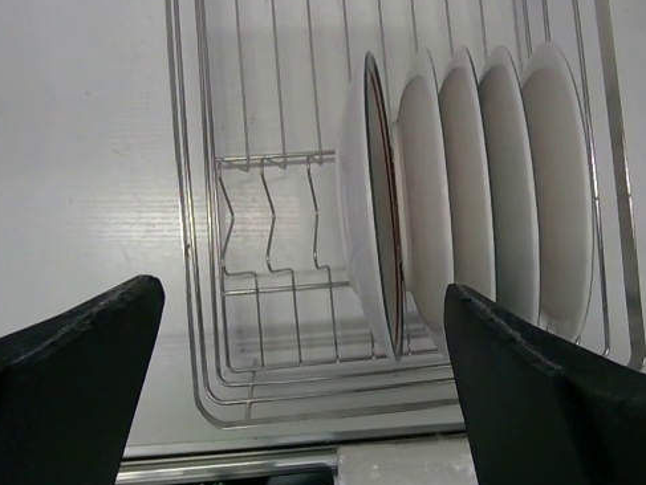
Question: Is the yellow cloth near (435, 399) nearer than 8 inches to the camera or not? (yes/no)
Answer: I don't see a yellow cloth.

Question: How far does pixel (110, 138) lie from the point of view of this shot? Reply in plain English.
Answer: Depth: 17.0 inches.

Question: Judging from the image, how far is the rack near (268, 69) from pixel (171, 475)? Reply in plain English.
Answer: Straight line: 13.8 inches.

